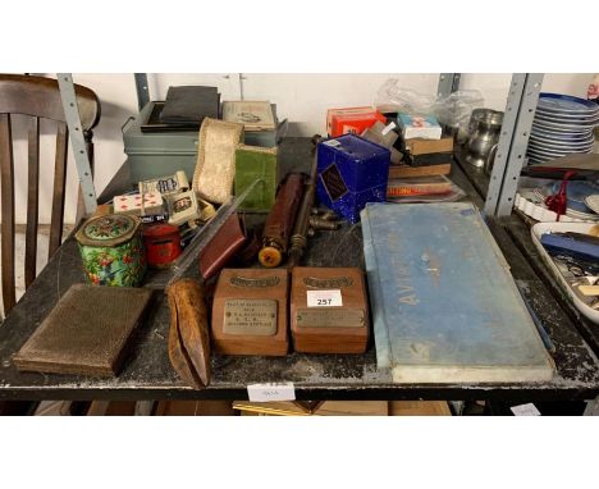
- Width across the leather bound book at x=85, y=332, please. Give it in mm.
- 121 mm.
- How far are the blue tin box at x=351, y=174 and the leather bound book at x=85, y=332 from each other? Give it in mm.
- 503 mm.
- Width of the floral decorated tin at x=113, y=250 please. Give it in mm.
- 103 mm.
- How far does the leather bound book at x=85, y=332 extend at its longest? Give it in mm.
- 199 mm.
- Quick check: how far is the engraved brass nameplate at x=330, y=318 from the wooden box at x=250, y=312? Give it in mm.
- 105 mm.
- How long is the engraved brass nameplate at x=330, y=318 in actual size? Give it in mm.
- 87 mm.
- Ignore everything else; how wide is the blue tin box at x=351, y=174? Give it in mm.
- 118 mm.
